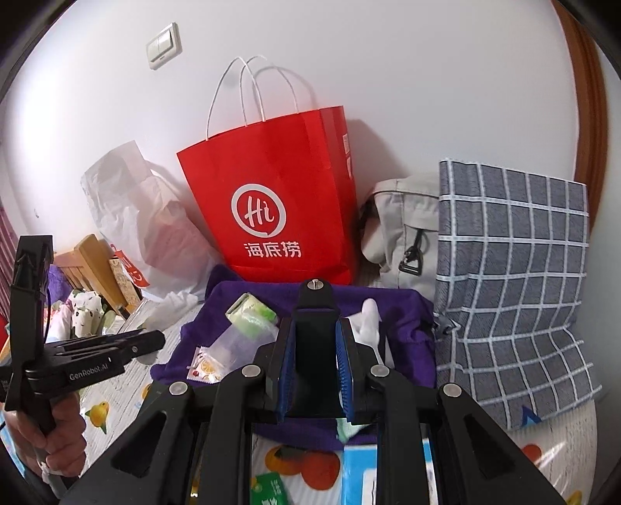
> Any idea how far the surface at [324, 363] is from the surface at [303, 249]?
24.3 centimetres
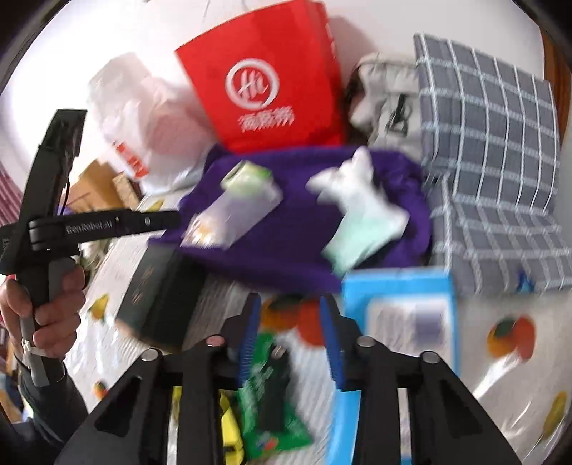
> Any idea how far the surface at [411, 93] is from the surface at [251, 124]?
25.6 centimetres
